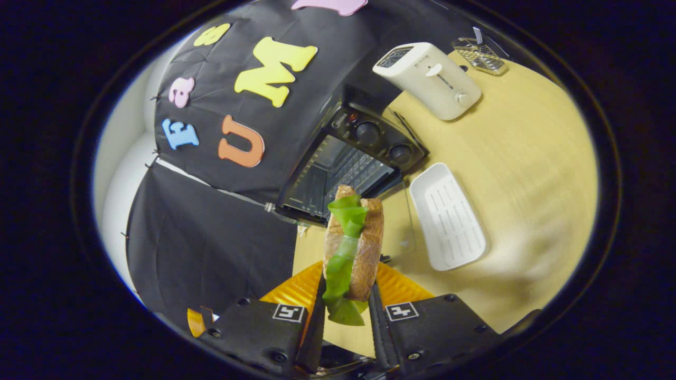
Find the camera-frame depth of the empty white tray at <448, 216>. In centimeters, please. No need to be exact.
The camera sees the empty white tray at <448, 216> at a depth of 21 centimeters.

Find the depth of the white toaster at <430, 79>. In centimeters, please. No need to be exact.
The camera sees the white toaster at <430, 79> at a depth of 18 centimeters.

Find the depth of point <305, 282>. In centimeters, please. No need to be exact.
The camera sees point <305, 282> at a depth of 10 centimeters.

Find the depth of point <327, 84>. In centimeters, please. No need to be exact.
The camera sees point <327, 84> at a depth of 53 centimeters.

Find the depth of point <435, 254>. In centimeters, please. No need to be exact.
The camera sees point <435, 254> at a depth of 20 centimeters.

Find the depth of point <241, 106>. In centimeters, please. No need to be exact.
The camera sees point <241, 106> at a depth of 60 centimeters.

